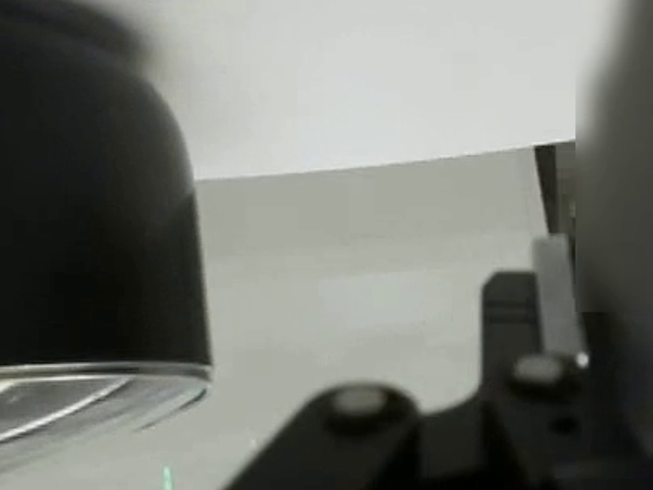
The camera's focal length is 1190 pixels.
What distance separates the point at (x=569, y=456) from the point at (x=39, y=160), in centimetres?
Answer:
Around 23.6 cm.
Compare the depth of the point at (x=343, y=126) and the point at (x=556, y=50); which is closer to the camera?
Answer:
The point at (x=556, y=50), by the look of it.
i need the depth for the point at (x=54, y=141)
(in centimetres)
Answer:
About 32.9 cm.
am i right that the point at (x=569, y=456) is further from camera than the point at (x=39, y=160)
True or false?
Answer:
false
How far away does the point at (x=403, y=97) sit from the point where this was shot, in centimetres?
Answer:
Close to 48.0 cm.
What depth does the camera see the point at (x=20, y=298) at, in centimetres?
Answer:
Roughly 30.5 cm.
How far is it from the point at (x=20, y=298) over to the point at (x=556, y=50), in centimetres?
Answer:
roughly 23.1 cm
